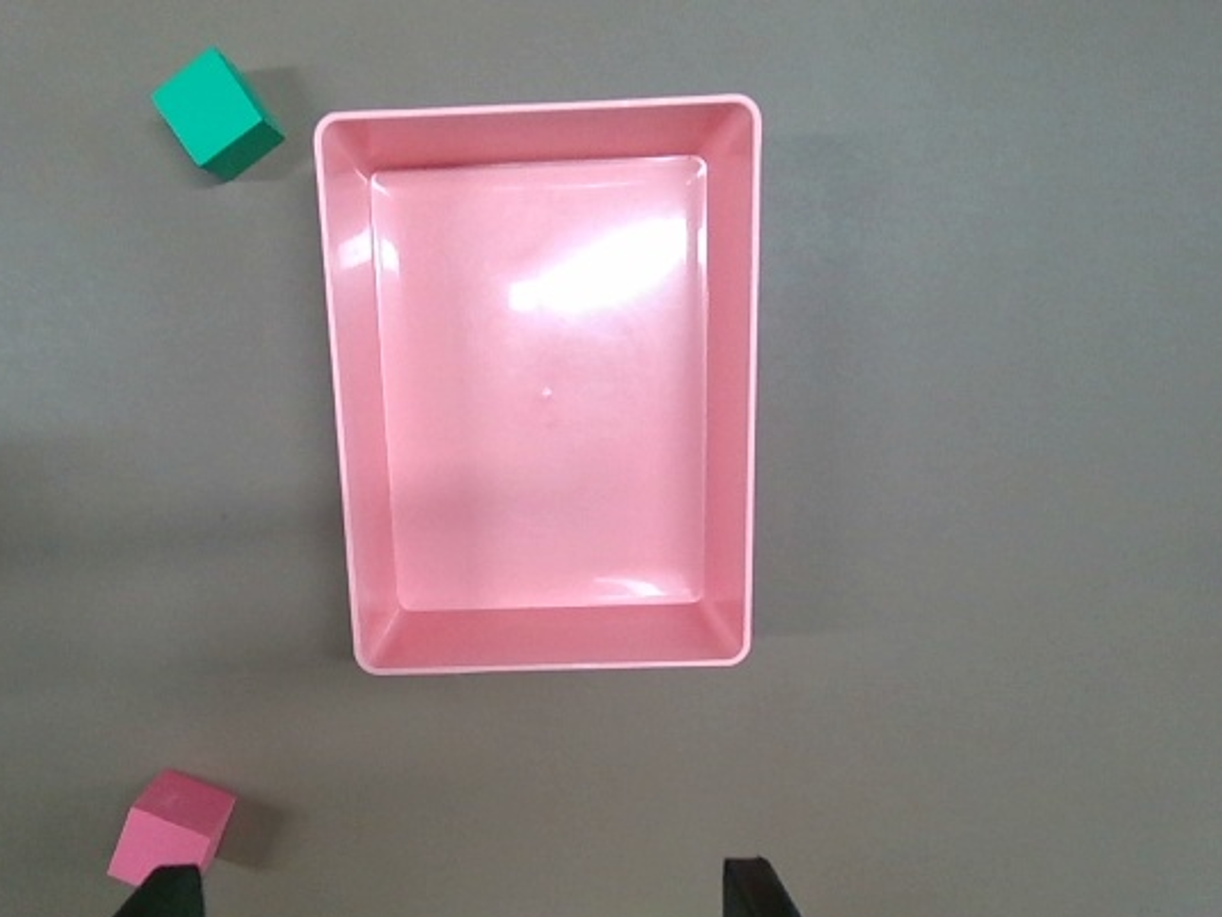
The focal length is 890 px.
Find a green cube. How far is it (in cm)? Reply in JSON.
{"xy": [210, 108], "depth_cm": 51.6}
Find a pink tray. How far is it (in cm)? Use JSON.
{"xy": [546, 268], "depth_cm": 57.9}
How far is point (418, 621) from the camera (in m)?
0.618
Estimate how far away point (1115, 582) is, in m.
0.616
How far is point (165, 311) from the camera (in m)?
0.591
